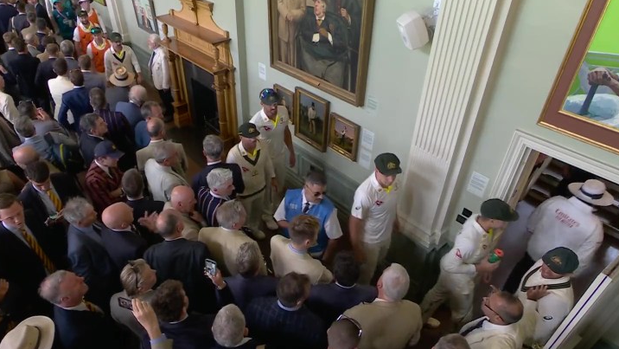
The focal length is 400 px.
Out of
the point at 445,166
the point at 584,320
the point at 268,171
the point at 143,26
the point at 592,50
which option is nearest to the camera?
the point at 592,50

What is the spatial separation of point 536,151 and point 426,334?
6.43 feet

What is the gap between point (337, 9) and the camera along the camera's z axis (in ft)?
11.7

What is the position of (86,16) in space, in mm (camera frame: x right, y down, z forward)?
(-3900, -2767, 6696)

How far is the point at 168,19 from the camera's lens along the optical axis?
5788mm

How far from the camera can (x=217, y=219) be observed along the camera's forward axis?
317cm

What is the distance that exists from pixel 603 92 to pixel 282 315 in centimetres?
235

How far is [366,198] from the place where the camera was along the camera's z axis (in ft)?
11.3

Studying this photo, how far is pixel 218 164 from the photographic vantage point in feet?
11.6

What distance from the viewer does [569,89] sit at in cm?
260

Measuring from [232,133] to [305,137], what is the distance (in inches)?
62.9

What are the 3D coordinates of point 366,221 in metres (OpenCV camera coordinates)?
(0.50, 0.42, 3.66)

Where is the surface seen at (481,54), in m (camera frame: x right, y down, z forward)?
(1.17, -0.83, 2.80)

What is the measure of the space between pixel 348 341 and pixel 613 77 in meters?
2.13

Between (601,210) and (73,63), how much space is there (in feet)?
22.5

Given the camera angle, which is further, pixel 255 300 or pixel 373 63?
pixel 373 63

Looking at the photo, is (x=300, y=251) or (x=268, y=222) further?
(x=268, y=222)

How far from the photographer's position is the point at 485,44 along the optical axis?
277cm

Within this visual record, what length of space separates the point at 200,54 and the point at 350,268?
13.5 ft

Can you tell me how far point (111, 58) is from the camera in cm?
579

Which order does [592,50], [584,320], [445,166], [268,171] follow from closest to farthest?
1. [592,50]
2. [584,320]
3. [445,166]
4. [268,171]

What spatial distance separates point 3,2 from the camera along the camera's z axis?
26.1ft

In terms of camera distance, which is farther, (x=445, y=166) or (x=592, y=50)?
(x=445, y=166)
